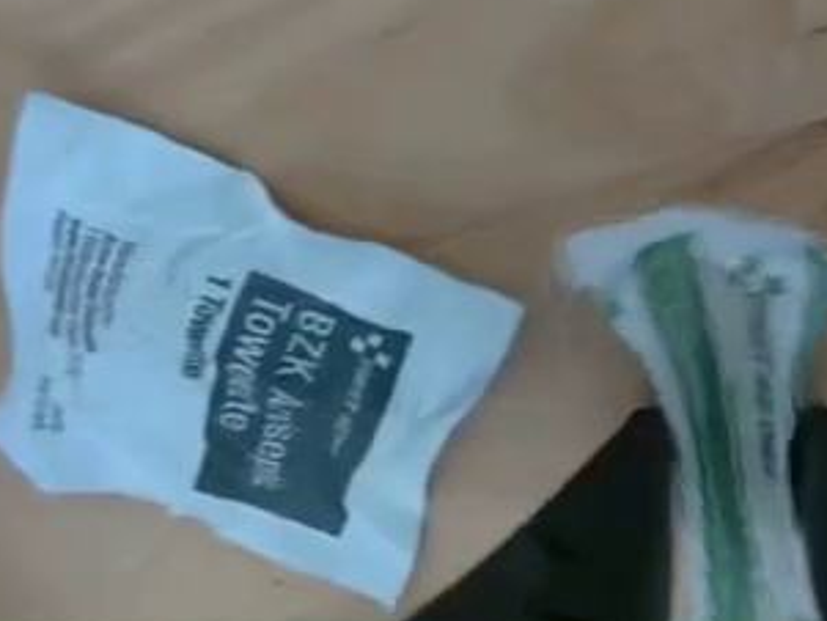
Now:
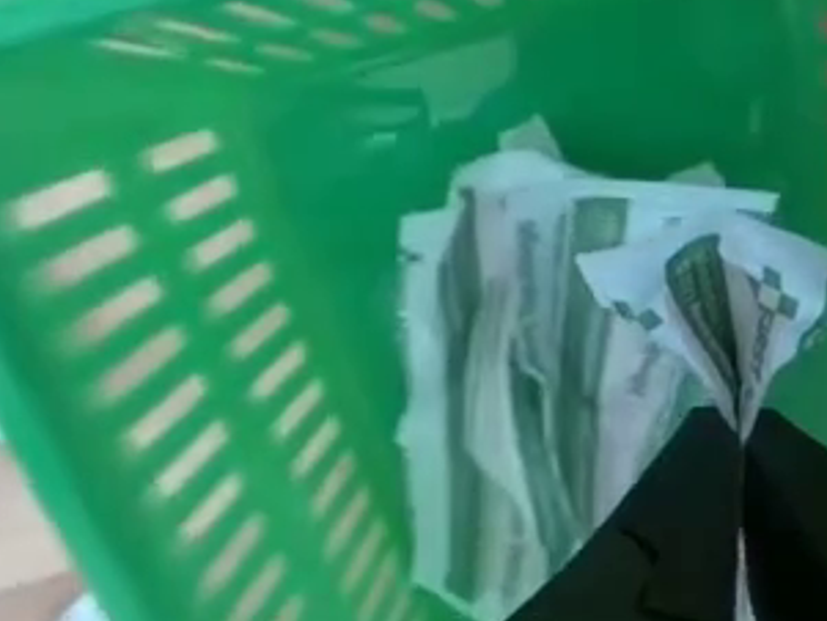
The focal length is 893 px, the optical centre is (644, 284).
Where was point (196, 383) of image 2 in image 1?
out of view
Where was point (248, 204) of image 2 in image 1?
out of view
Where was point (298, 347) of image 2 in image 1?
out of view
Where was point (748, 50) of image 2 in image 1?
out of view
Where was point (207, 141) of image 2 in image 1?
out of view
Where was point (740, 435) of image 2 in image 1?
on the gripper
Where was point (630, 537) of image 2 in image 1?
on the gripper
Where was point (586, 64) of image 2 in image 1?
out of view
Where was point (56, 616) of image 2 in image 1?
out of view
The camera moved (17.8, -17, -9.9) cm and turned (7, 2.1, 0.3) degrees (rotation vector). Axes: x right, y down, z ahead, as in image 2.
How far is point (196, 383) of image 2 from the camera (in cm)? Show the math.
Same point in image 1: out of view, so can't triangulate
Depth by eye ≈ 11.4 cm
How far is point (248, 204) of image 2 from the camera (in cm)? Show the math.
Same point in image 1: out of view, so can't triangulate
Depth by eye ≈ 13.4 cm
